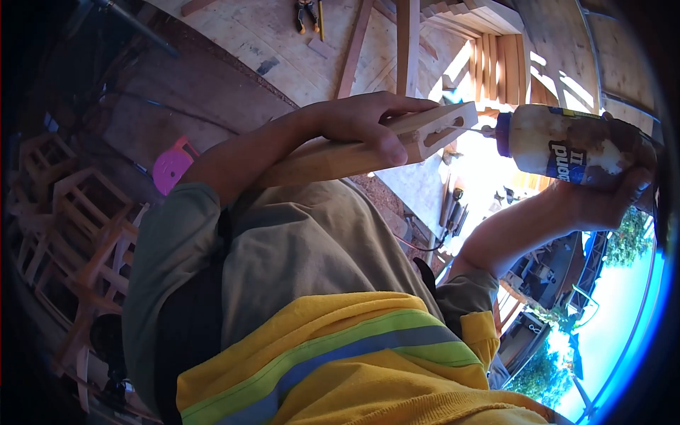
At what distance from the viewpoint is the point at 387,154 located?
0.191 metres

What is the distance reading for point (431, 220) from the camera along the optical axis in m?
0.846

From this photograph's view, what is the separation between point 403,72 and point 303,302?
0.597 metres

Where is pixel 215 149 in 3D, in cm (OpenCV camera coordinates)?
(-15.9, -7.2, 24.8)

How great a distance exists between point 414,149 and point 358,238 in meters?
0.154

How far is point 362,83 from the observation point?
1.761ft

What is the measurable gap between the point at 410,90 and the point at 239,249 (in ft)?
1.865

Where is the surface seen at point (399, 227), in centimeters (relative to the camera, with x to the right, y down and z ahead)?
(59.2, 21.8, 198.2)

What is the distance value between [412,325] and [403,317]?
11 mm

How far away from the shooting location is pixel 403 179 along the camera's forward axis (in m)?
0.710

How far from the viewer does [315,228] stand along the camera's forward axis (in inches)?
10.06

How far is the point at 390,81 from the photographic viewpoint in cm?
56.4

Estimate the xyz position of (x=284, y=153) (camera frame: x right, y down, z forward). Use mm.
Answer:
(-68, -67, 277)

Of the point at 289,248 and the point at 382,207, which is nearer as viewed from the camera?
the point at 289,248

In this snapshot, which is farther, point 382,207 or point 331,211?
point 382,207

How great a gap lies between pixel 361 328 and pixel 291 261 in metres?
0.092

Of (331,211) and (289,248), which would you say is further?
(331,211)

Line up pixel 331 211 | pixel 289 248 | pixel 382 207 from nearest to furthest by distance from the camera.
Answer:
pixel 289 248 → pixel 331 211 → pixel 382 207

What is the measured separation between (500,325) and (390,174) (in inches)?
54.71

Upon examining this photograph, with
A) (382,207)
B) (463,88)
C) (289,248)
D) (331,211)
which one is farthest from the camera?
(382,207)

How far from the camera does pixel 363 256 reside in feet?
0.892

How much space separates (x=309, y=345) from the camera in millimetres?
127

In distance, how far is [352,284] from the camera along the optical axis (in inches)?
8.45
